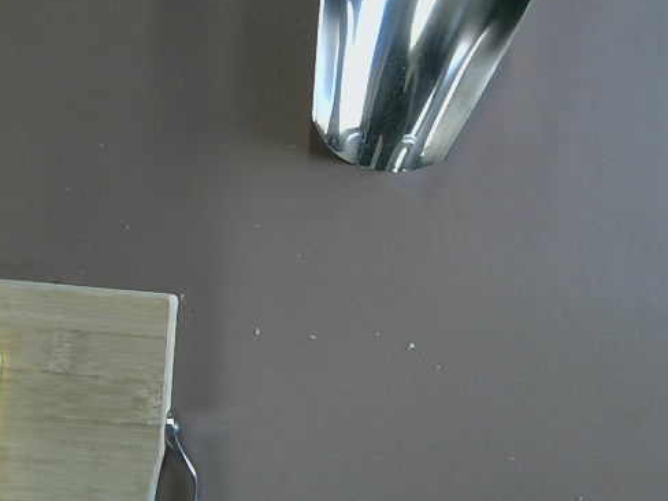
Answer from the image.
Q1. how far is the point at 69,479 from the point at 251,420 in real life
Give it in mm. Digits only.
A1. 95

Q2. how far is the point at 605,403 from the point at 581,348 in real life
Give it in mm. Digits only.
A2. 32

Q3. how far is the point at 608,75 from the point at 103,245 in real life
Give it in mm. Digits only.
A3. 275

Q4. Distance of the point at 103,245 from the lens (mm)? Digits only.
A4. 321

